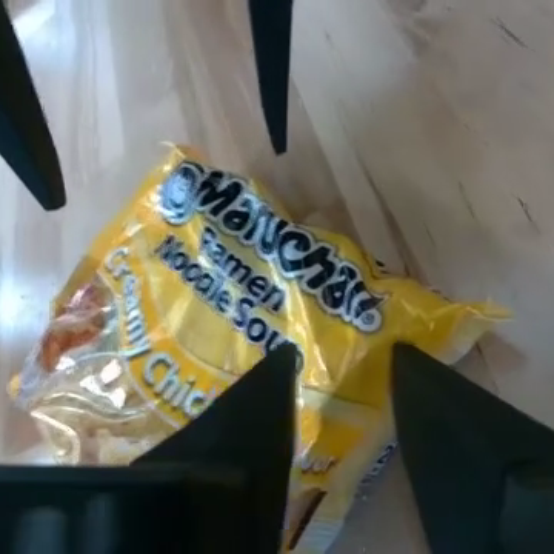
How far is the yellow noodle packet from where the picture was taken? Reply in plain English.

The camera depth at the yellow noodle packet is 6 inches.

Side of the yellow noodle packet with respect to the end effector: left or right? Reply in plain English.

Measured against the claw, the yellow noodle packet lies left.

